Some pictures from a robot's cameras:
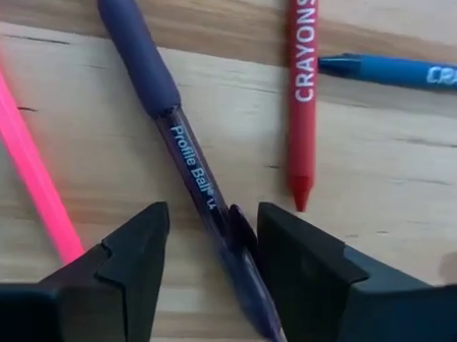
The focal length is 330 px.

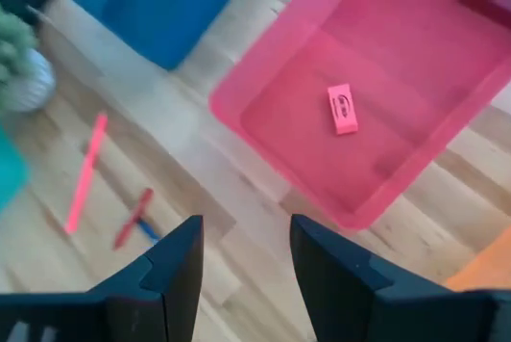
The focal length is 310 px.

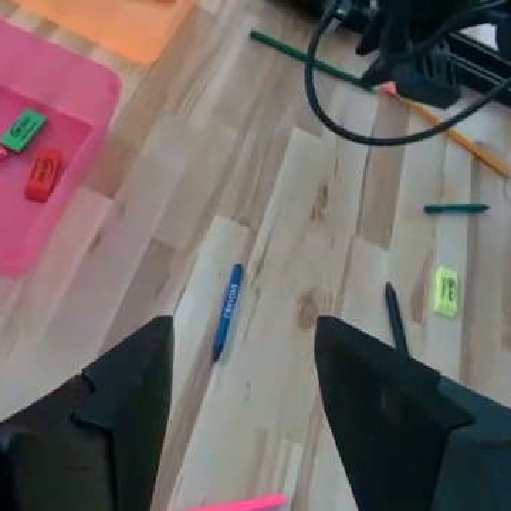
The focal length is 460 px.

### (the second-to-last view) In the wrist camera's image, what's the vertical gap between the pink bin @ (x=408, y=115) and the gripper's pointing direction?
Looking through the wrist camera, the vertical separation between the gripper's forward line and the pink bin @ (x=408, y=115) is 0.2 centimetres up.

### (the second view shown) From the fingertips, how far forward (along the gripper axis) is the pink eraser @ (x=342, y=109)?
Moving straight along its axis, the tool tip reaches the level of the pink eraser @ (x=342, y=109) after 23.1 centimetres.

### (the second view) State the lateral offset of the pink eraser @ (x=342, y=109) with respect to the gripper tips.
The left/right displacement of the pink eraser @ (x=342, y=109) relative to the tool tip is 11.5 centimetres to the right.

